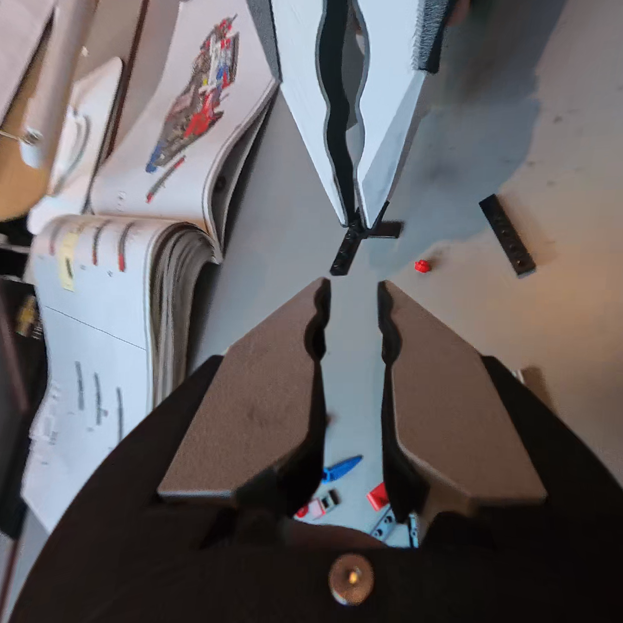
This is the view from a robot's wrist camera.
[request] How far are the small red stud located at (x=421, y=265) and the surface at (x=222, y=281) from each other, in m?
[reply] 0.157
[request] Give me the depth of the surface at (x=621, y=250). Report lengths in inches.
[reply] 5.2
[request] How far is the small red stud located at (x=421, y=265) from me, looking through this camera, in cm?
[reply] 17.5
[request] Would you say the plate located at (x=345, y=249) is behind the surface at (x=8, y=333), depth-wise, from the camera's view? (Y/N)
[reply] N
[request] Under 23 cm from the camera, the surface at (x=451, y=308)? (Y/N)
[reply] Y
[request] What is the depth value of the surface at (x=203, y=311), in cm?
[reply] 28.7
